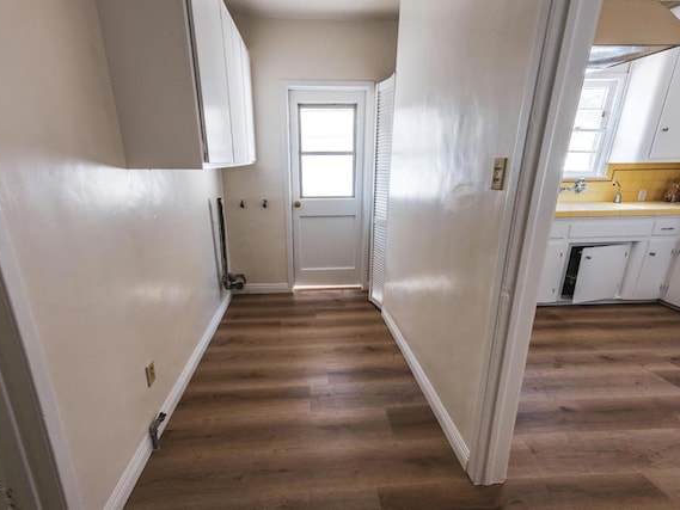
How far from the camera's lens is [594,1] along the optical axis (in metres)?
0.88

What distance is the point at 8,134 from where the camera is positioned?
778mm

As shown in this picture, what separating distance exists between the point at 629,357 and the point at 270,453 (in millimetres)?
2486

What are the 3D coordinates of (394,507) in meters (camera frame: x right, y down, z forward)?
(0.22, 1.00, 1.28)

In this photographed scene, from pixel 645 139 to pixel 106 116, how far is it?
4.05 metres

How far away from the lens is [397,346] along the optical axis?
2406 mm

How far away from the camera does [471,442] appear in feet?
4.54

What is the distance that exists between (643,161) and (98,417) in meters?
4.34

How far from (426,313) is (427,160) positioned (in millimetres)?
877

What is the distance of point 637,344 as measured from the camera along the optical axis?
8.14ft

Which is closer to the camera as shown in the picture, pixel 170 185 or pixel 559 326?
pixel 170 185

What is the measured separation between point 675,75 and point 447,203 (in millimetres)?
2840

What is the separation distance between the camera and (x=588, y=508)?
1304 mm

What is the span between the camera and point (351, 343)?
2.45m

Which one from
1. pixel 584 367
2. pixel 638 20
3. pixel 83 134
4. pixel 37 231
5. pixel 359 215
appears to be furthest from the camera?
pixel 359 215

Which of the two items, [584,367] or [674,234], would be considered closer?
[584,367]

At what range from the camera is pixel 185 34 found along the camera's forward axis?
118 cm

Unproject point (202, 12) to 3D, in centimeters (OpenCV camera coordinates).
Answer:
(-60, -105, 136)

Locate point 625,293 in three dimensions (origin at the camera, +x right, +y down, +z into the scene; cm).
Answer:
(265, 36, 311)

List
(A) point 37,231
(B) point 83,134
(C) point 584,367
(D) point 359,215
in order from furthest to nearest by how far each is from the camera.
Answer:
(D) point 359,215, (C) point 584,367, (B) point 83,134, (A) point 37,231

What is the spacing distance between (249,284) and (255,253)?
0.35 metres

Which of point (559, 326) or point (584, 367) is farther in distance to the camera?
point (559, 326)

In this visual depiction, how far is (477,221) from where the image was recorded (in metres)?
1.32
